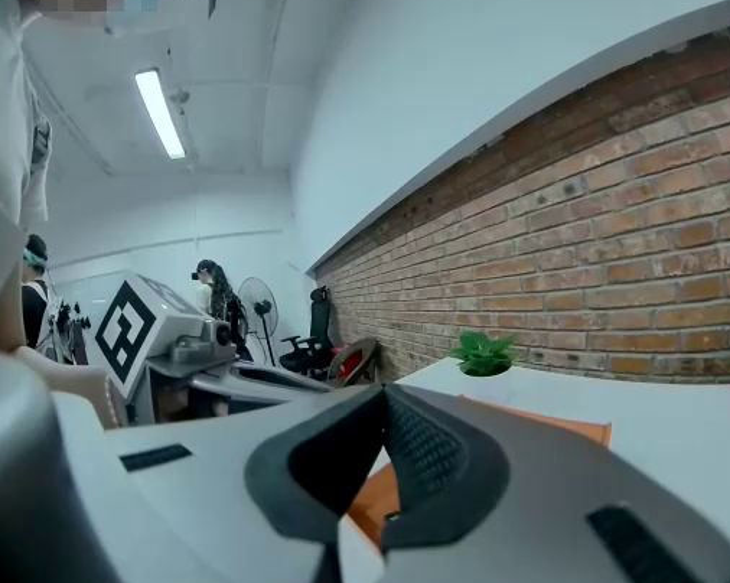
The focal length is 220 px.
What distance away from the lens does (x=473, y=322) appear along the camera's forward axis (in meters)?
0.794

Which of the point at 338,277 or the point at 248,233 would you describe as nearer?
the point at 338,277

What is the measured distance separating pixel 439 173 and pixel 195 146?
3.280 m

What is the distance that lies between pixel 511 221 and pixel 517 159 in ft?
0.650

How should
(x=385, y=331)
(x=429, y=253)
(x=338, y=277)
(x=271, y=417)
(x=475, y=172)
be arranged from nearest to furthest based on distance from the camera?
(x=271, y=417), (x=475, y=172), (x=429, y=253), (x=385, y=331), (x=338, y=277)

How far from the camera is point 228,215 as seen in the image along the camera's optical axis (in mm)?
2842

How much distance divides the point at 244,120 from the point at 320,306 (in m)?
2.461

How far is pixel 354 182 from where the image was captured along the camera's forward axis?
1211 millimetres

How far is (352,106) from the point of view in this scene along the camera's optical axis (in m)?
1.065

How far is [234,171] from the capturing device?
2.877 meters

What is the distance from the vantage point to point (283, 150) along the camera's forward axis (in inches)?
105.04

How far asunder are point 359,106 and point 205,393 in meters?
1.418

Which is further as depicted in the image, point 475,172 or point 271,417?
point 475,172

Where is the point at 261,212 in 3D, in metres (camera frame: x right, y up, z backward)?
(-1.575, 1.167, -3.036)

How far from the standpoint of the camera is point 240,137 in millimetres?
2300

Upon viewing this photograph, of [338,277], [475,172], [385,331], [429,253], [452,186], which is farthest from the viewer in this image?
[338,277]

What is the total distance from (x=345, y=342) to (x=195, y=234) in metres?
2.595

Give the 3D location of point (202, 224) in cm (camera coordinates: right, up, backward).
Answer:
(-235.0, 92.4, -268.8)

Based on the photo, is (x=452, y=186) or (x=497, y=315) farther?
(x=452, y=186)

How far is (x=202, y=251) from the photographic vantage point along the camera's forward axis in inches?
105.62

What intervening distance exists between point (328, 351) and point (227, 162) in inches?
121.87

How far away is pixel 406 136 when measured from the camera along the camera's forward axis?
74.1 cm

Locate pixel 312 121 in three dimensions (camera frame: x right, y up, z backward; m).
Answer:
(-0.554, 1.670, -1.796)
